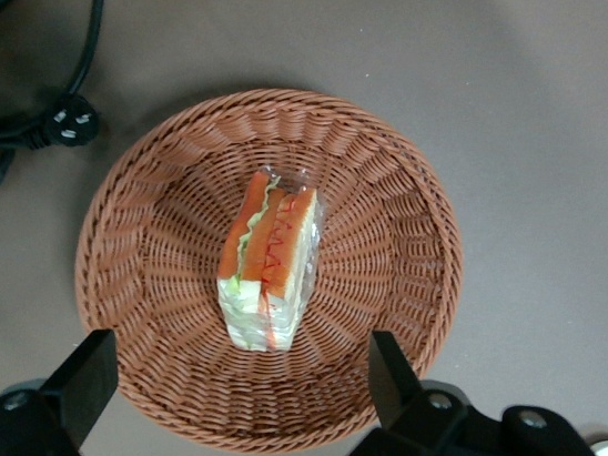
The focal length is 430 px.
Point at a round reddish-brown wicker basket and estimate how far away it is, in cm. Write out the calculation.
Pixel: (162, 211)
Edges: (189, 109), (351, 433)
Apparent size = sqrt((351 - 189)**2 + (433 - 109)**2) = 362 px
True size ~ 28.8 cm
Depth = focal length * true size / apparent size = 430 * 28.8 / 362 = 34.2 cm
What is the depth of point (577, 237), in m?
0.41
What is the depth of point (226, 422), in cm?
35.9
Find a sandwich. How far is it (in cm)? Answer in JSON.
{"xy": [266, 269], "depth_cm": 25.1}
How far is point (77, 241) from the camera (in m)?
0.36
